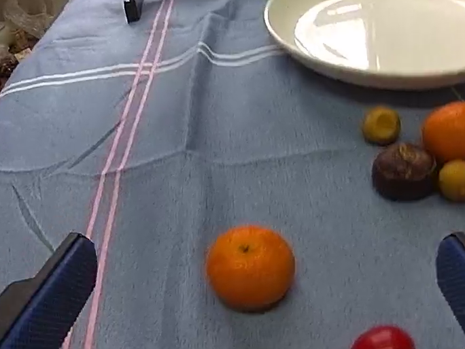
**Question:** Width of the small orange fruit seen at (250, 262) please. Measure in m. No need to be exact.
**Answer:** Around 0.04 m, I'd say.

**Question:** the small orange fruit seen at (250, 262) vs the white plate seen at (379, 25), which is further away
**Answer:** It's the white plate.

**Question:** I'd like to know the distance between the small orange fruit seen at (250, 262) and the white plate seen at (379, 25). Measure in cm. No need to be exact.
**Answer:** About 30 cm, straight-line.

